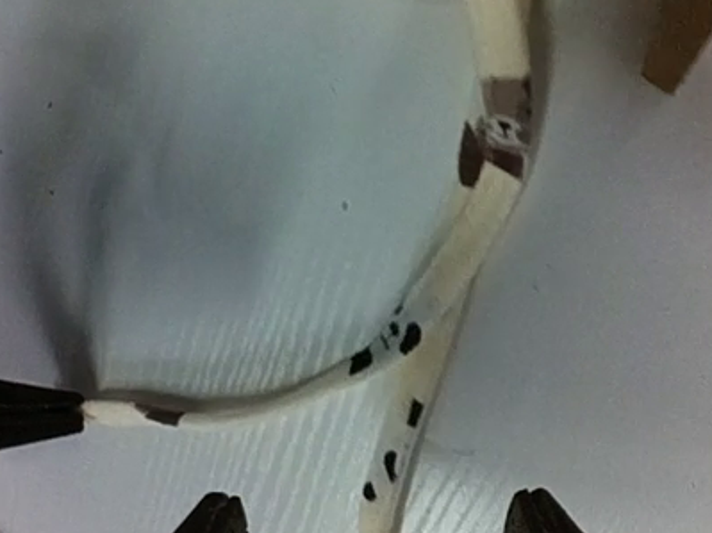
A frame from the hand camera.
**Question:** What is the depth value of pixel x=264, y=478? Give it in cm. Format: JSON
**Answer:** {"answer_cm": 16.9}

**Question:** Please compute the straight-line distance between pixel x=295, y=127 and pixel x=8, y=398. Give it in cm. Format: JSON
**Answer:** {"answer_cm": 11.8}

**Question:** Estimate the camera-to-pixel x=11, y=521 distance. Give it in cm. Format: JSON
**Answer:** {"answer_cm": 20.9}

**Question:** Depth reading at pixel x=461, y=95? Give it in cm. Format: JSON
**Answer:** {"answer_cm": 14.9}

